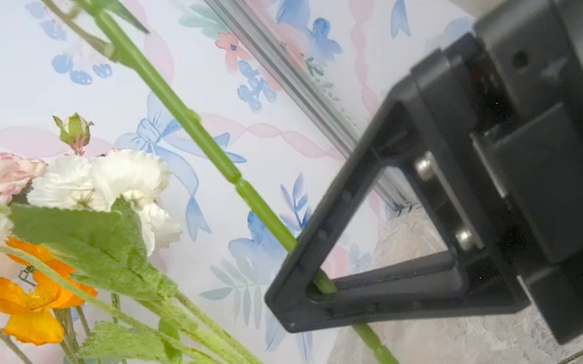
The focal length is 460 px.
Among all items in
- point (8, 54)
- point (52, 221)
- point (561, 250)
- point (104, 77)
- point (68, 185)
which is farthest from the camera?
point (104, 77)

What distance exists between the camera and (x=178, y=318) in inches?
8.47

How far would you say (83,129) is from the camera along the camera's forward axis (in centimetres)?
57.6

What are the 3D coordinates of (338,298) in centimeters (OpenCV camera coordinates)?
(1.5, 3.4, 14.3)

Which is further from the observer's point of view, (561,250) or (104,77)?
(104,77)

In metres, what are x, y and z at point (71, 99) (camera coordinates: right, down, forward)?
(-0.254, -0.085, 0.684)

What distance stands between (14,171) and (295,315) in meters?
0.41

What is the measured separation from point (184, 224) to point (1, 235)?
0.35 m

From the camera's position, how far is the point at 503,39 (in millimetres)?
84

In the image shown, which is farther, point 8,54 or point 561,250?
point 8,54

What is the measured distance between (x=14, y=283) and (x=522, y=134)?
1.158ft

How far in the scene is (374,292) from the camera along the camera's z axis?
0.14m

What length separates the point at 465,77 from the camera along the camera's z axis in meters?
0.10

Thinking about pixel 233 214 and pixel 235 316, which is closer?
pixel 235 316

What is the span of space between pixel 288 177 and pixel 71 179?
0.49 meters

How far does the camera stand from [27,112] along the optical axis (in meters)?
0.65

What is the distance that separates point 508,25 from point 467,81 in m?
0.02

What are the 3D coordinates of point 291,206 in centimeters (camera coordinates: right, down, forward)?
(0.5, 4.1, 80.2)

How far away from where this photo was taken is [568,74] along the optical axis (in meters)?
0.08

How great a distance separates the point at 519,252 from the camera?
4.01 inches

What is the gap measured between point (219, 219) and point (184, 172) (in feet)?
0.25

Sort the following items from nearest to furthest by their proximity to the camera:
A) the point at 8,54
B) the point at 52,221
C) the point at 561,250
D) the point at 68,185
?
the point at 561,250
the point at 52,221
the point at 68,185
the point at 8,54

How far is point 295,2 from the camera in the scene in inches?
30.70
